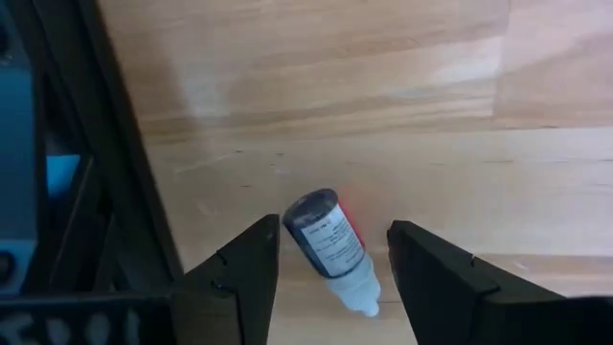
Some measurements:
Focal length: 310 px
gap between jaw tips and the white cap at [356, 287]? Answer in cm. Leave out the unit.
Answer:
2.1
